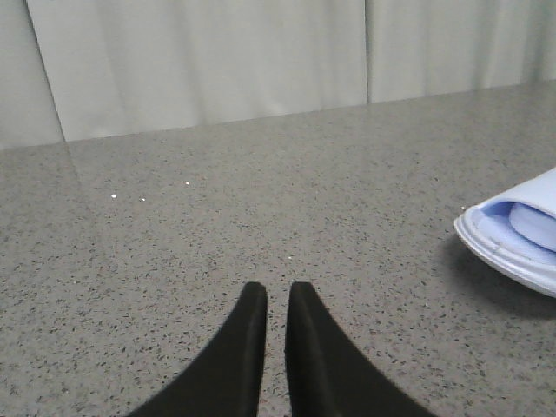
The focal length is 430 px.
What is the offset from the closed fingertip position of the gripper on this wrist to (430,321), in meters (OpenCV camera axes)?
(0.089, 0.043, 0.135)

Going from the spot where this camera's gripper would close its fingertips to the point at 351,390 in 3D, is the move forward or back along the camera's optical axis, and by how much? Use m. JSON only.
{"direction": "back", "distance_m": 0.048}

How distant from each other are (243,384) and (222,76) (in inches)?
22.54

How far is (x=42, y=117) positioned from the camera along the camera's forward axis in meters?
0.559

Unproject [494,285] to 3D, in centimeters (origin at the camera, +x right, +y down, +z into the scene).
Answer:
(13.9, 6.1, 27.8)

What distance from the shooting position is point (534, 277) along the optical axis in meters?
0.235

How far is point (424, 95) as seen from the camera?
668mm

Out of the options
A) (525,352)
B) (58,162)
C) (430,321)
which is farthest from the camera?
(58,162)

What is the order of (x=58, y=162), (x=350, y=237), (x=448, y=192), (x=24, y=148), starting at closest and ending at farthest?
(x=350, y=237)
(x=448, y=192)
(x=58, y=162)
(x=24, y=148)

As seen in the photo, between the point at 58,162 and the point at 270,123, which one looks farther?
the point at 270,123

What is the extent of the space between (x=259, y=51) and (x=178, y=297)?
0.404m

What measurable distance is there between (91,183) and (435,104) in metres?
0.468

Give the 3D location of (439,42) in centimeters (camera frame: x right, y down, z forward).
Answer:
(24.4, -22.6, 65.5)

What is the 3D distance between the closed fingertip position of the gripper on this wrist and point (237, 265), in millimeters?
200

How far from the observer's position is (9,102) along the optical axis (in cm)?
54.3

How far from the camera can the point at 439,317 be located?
0.835 feet

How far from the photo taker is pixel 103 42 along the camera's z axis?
0.532 metres

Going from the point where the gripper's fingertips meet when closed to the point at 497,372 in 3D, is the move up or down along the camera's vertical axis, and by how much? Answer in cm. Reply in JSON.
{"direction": "down", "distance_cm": 5.8}

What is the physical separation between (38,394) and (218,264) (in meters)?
0.132

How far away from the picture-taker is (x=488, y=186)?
1.295 feet

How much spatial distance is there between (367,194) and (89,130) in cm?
39.0

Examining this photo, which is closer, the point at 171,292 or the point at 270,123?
the point at 171,292

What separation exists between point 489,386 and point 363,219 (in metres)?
0.166

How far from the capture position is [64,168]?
495mm

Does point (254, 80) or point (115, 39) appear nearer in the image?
point (115, 39)

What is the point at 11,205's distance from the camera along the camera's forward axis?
1.387 ft

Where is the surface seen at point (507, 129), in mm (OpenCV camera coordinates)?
(275, -75, 518)
